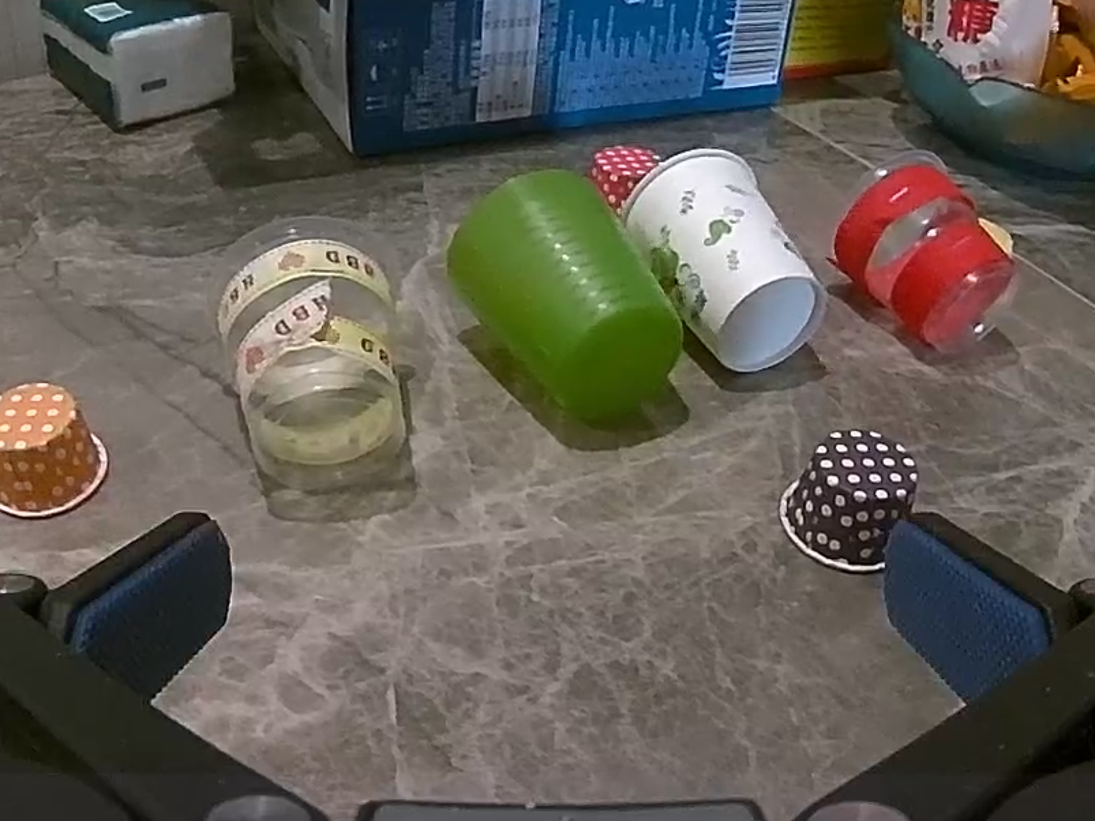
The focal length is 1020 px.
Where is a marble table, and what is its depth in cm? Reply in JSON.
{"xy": [557, 619], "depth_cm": 30.4}
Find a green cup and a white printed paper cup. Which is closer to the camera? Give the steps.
Green cup: pixel (563, 312), depth: about 36.3 cm
White printed paper cup: pixel (727, 258), depth: about 40.1 cm
Compare the depths: 36.3 < 40.1
Closer: green cup
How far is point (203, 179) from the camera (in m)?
0.530
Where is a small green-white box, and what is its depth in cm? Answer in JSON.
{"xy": [134, 47], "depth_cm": 56.0}
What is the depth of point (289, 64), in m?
0.651
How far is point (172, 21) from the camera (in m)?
0.571
